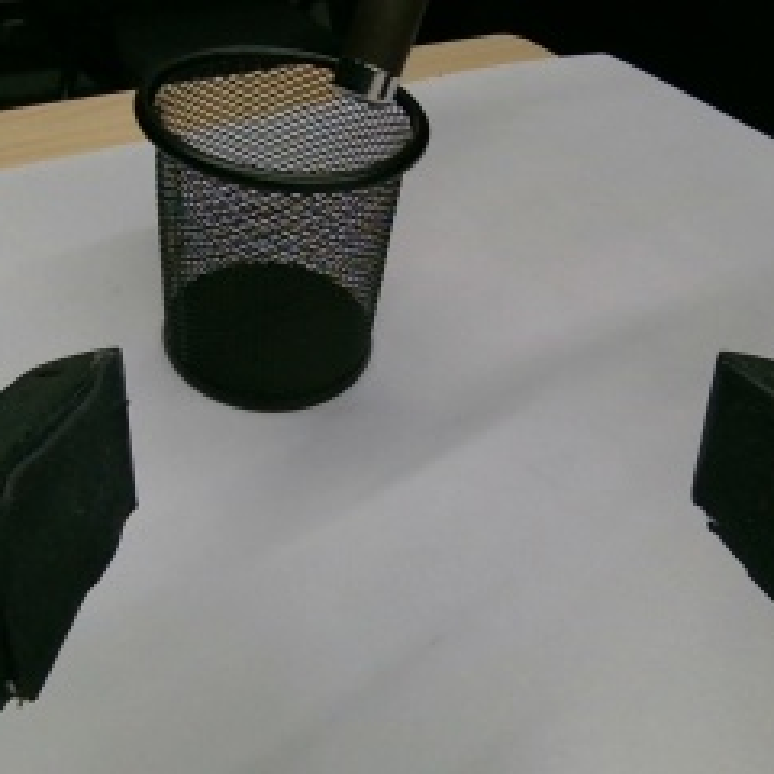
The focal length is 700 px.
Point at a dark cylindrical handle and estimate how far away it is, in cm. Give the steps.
Pixel: (382, 33)
Edges: (350, 35), (408, 54)
Size in the image = √((408 − 350)² + (54 − 35)²) = 61 px
Physical size ≈ 1.7 cm
Distance from the camera = focal length × physical size ÷ size in the image = 700 × 1.7 ÷ 61 = 19.5 cm
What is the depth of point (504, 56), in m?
0.574
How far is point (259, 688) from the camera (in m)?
0.189
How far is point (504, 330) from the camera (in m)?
0.311
